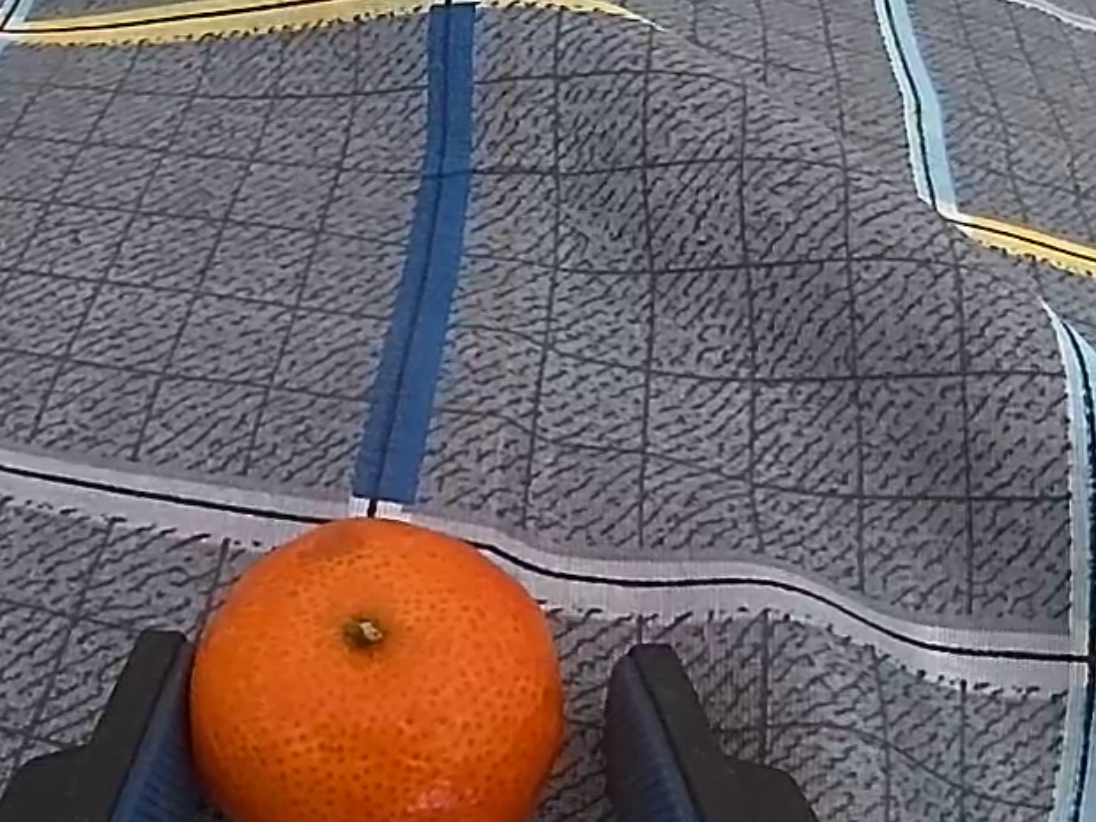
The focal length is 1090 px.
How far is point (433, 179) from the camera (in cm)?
18.5
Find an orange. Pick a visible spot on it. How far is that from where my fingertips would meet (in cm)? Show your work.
Where the fingertips would meet: at (409, 681), depth ~ 12.9 cm
Orange: at (372, 681), depth ~ 10.0 cm
Ahead = object depth - fingertip depth = 10.0 - 12.9 = -2.9 cm
Right of the fingertips ~ -0.4 cm
Down from the fingertips ~ -0.8 cm
Straight-line distance = sqrt(ahead**2 + right**2 + down**2) = sqrt((-2.9)**2 + (-0.4)**2 + (-0.8)**2) = 3.0 cm
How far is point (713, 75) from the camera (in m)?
0.173
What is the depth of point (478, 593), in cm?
10.8
